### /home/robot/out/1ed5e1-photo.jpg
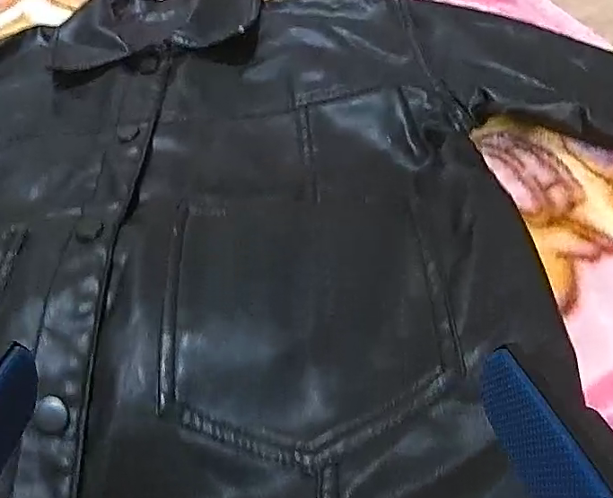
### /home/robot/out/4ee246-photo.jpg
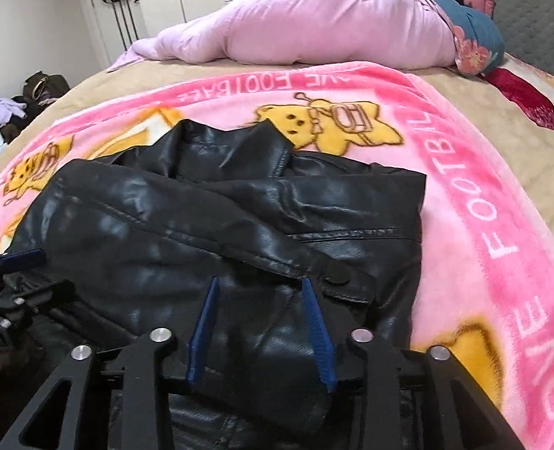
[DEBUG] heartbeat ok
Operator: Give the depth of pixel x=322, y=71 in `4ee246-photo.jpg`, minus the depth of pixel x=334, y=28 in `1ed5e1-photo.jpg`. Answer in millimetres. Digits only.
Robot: 94
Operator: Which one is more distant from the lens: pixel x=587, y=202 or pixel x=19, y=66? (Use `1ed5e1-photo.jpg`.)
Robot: pixel x=19, y=66
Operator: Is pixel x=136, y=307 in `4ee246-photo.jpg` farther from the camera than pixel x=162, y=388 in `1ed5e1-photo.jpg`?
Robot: no
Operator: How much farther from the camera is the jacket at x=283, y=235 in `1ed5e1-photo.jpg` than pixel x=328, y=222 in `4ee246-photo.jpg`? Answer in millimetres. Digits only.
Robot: 98
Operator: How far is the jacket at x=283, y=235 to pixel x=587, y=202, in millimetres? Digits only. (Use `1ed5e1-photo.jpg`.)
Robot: 184
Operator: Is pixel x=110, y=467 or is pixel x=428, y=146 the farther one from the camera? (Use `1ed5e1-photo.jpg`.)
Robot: pixel x=428, y=146
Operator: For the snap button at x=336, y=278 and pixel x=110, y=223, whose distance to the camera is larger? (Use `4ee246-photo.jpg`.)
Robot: pixel x=110, y=223
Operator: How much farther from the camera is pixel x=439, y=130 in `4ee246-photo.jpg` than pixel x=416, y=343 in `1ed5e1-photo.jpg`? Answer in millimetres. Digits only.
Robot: 93
